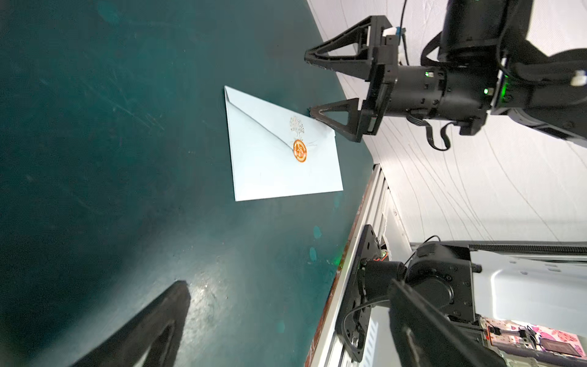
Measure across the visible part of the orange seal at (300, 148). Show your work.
Real span ≈ 3.0 cm
Edge pixels: (300, 139), (300, 161)
Span in the image = 161 − 139 = 22 px
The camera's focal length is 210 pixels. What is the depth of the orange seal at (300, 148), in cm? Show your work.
Depth = focal length × real span / span in the image = 210 × 3.0 / 22 = 28.6 cm
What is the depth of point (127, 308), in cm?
11.9
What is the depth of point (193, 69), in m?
0.182
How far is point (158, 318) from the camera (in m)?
0.074
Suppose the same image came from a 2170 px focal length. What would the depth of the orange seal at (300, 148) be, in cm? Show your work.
Depth = focal length × real span / span in the image = 2170 × 3.0 / 22 = 295.9 cm
